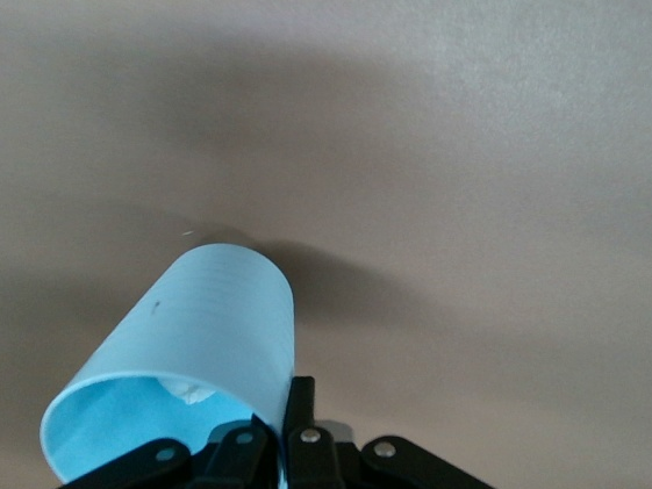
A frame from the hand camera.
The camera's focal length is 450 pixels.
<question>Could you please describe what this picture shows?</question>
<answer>A light blue, cup-like object with something whitish inside is at the black gripper's fingers, against a plain brownish-grey surface with soft shadows.</answer>
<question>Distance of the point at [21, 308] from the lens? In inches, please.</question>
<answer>9.3 inches</answer>
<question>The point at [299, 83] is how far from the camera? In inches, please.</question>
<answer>7.1 inches</answer>
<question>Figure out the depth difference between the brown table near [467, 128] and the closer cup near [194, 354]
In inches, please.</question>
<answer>2.4 inches</answer>
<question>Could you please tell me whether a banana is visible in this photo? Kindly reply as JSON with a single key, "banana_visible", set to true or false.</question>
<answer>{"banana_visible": false}</answer>
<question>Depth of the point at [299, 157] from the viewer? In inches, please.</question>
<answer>7.6 inches</answer>
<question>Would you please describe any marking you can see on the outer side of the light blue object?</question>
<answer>There is a small dark smudge on its outer side.</answer>
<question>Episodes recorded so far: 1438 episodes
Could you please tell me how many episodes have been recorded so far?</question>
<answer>1438 episodes</answer>
